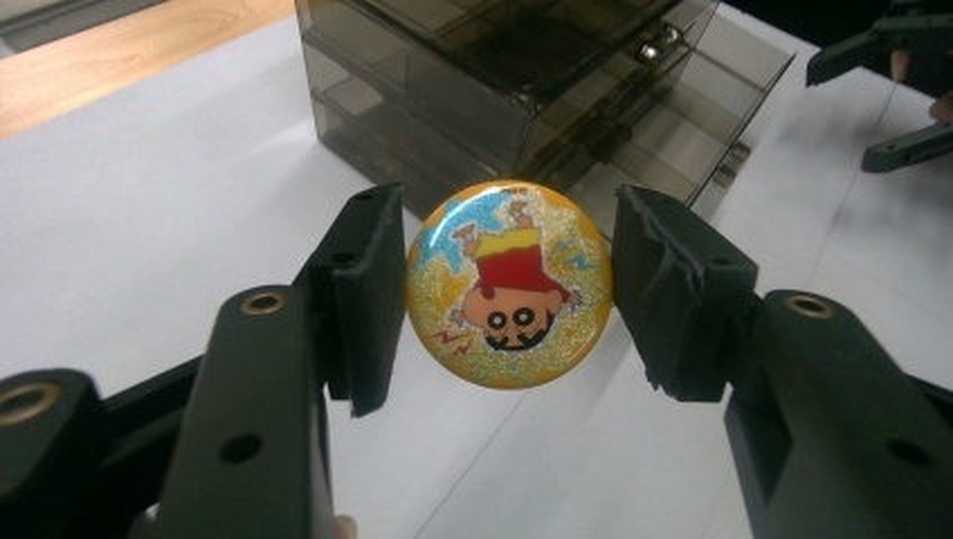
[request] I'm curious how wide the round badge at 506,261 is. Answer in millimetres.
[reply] around 39 mm
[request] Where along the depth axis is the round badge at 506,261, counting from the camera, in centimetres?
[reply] around 9.3 cm
